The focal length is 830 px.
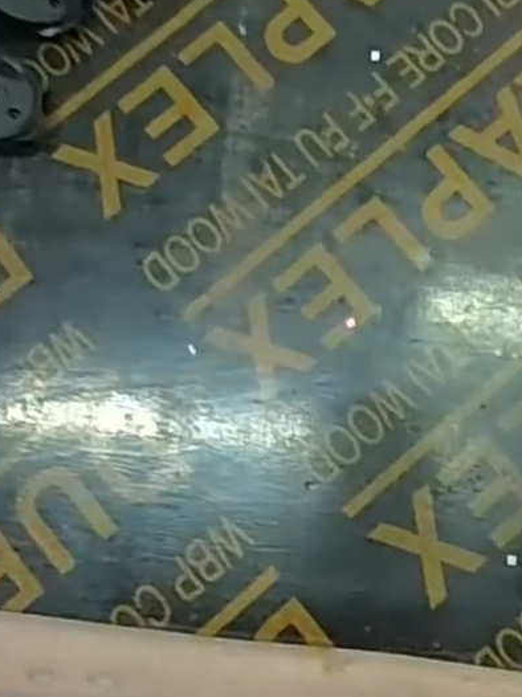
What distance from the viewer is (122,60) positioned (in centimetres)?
34.6

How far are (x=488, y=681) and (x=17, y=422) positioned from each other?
20.0 centimetres

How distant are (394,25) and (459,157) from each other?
0.062 m

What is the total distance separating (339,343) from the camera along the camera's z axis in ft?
1.050

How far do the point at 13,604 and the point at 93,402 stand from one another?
81 mm

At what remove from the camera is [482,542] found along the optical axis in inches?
11.99

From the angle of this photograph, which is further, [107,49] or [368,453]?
[107,49]

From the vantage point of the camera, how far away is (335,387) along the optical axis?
1.043ft

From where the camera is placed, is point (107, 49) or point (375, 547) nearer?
point (375, 547)

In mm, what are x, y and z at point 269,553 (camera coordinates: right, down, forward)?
(4, 78, 314)

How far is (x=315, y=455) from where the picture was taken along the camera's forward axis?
31.6cm

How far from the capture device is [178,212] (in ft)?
1.097

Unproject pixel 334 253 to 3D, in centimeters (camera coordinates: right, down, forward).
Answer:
(2.9, -3.7, 32.6)

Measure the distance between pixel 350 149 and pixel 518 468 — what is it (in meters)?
0.142

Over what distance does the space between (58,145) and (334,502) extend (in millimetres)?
180

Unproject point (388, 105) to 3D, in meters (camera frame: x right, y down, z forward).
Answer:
(0.052, -0.098, 0.331)

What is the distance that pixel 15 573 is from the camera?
32.0cm

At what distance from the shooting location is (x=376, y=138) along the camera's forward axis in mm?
330

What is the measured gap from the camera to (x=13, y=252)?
1.108 ft

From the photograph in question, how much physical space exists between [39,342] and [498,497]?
0.187 m
